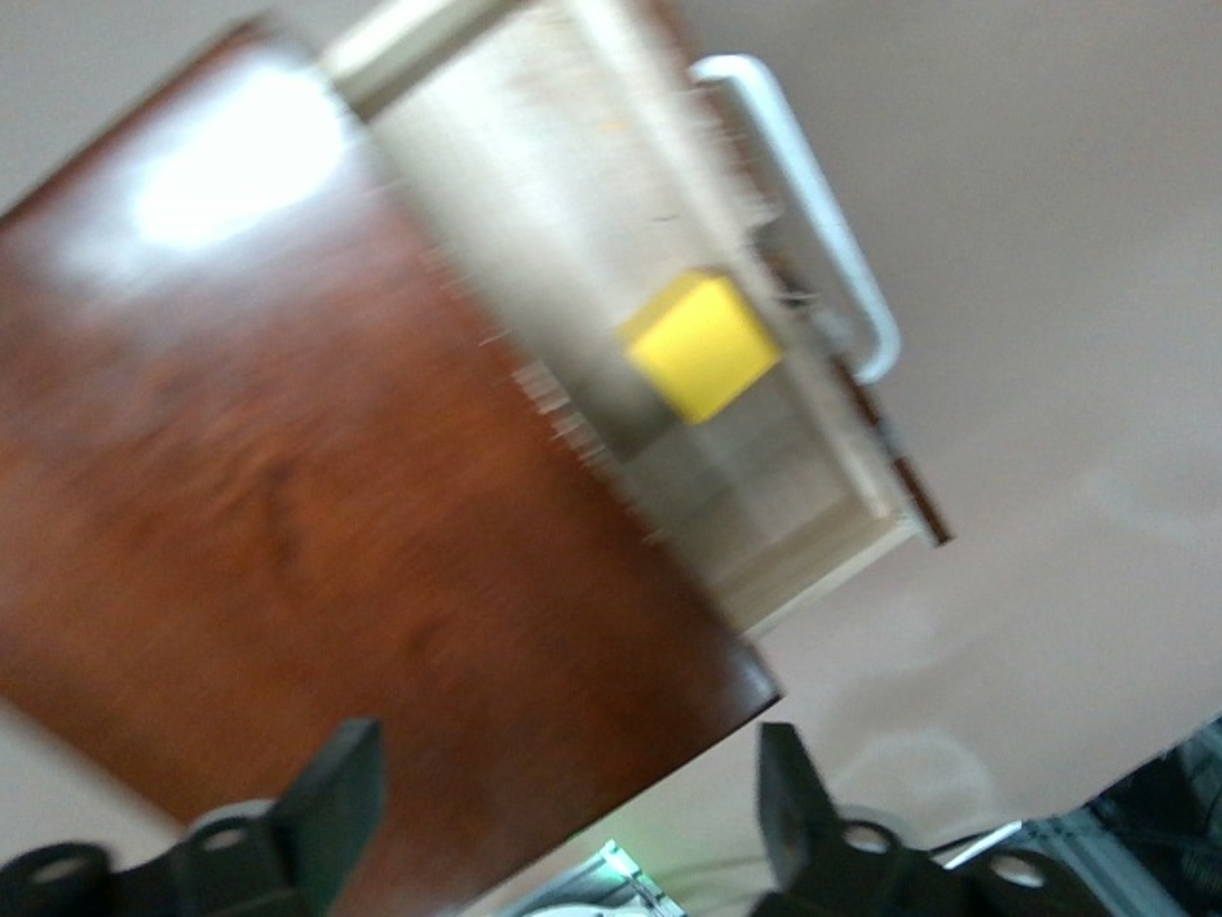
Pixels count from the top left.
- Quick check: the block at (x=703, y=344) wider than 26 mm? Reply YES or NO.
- YES
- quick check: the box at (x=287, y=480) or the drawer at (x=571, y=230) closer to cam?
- the box
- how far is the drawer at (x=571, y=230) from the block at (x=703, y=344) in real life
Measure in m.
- approx. 0.088 m
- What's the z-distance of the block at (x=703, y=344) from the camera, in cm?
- approx. 33.2 cm
